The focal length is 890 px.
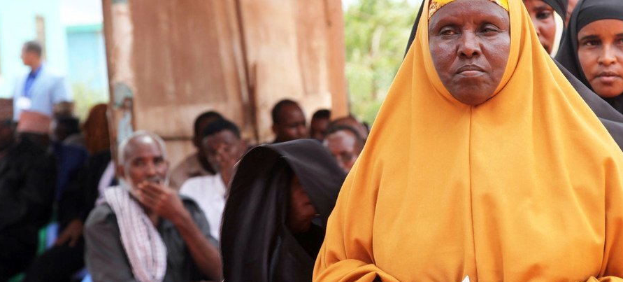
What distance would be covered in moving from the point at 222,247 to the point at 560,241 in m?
1.30

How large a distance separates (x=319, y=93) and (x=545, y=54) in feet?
25.8

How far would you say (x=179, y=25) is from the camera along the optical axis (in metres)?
7.50

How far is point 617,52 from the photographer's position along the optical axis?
9.55 ft

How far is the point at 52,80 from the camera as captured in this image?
9505 millimetres

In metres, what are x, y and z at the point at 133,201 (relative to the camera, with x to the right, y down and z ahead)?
(-0.99, 0.33, 4.96)

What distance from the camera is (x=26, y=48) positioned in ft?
32.4

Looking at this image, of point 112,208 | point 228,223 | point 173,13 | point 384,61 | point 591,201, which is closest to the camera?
point 591,201

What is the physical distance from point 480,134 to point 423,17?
14.3 inches

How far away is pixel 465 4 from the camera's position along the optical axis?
226cm

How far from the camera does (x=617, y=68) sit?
2.88m

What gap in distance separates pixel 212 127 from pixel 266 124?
248 centimetres

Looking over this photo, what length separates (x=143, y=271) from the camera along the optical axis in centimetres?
479

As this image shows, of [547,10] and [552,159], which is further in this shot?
[547,10]

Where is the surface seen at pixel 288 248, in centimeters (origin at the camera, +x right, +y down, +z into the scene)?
(-8, 36, 302)

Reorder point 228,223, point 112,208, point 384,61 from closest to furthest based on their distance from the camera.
point 228,223 < point 112,208 < point 384,61

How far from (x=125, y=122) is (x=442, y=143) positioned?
382 centimetres

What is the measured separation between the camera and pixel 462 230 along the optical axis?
2230 millimetres

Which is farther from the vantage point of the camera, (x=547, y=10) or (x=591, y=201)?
(x=547, y=10)

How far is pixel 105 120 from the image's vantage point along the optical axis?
23.5 feet

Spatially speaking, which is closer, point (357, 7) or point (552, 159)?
point (552, 159)

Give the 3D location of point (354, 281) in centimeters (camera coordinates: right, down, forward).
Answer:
(11, 37, 236)

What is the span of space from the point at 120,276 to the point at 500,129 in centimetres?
296
